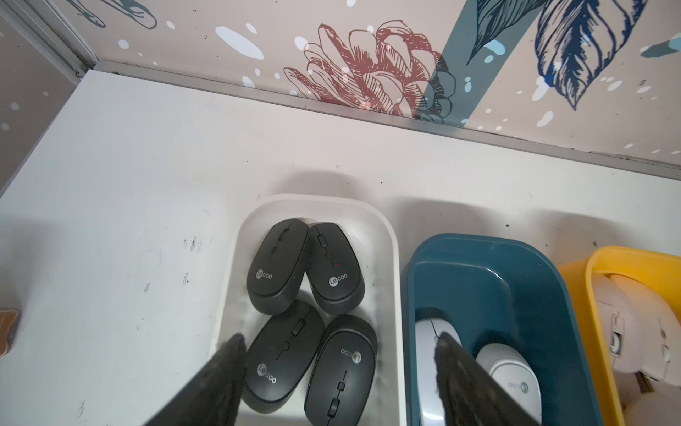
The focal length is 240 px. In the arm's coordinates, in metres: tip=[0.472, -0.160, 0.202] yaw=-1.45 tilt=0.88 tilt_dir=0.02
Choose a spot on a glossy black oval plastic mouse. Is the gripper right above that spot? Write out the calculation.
Glossy black oval plastic mouse: pixel (334, 272)
Spot straight below the gripper: (319, 327)
Gap right in the image ≈ 0.014 m
Gap up in the image ≈ 0.051 m
Image right, in the arm's axes = (cos(yaw), sin(yaw)) = (cos(-1.45), sin(-1.45)) = (0.121, -0.993)
Image up, in the arm's axes = (-sin(yaw), cos(yaw)) = (0.993, 0.121)
Move = gap right * image right + gap up * image up = 0.014 * (0.121, -0.993) + 0.051 * (0.993, 0.121) = (0.052, -0.008) m
New position = tip + move = (0.472, -0.160) + (0.052, -0.008) = (0.524, -0.168) m
Length of the move = sqrt(0.052^2 + (-0.008)^2) = 0.053 m
Lined up (within 0.02 m)? 0.053 >= 0.02, so no
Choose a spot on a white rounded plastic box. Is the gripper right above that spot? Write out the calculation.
White rounded plastic box: pixel (365, 225)
Spot straight below the gripper: (319, 327)
Gap right in the image ≈ 0.047 m
Gap up in the image ≈ 0.099 m
Image right, in the arm's axes = (cos(yaw), sin(yaw)) = (cos(-1.45), sin(-1.45)) = (0.121, -0.993)
Image up, in the arm's axes = (-sin(yaw), cos(yaw)) = (0.993, 0.121)
Move = gap right * image right + gap up * image up = 0.047 * (0.121, -0.993) + 0.099 * (0.993, 0.121) = (0.104, -0.035) m
New position = tip + move = (0.472, -0.160) + (0.104, -0.035) = (0.576, -0.195) m
Length of the move = sqrt(0.104^2 + (-0.035)^2) = 0.110 m
Lined up (within 0.02 m)? 0.110 >= 0.02, so no
